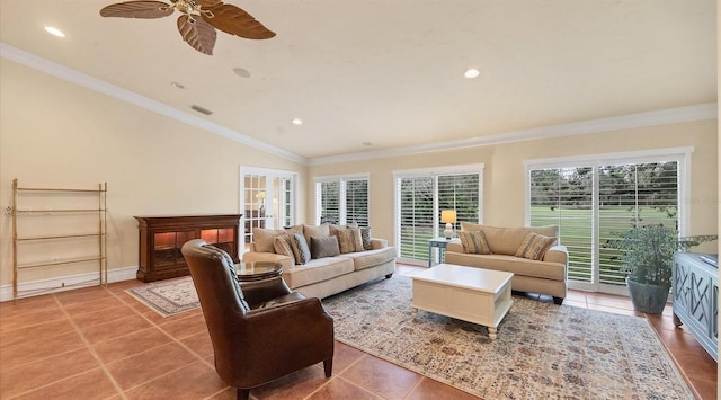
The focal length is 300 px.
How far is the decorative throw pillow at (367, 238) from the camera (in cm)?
494.1
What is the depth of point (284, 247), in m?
3.76
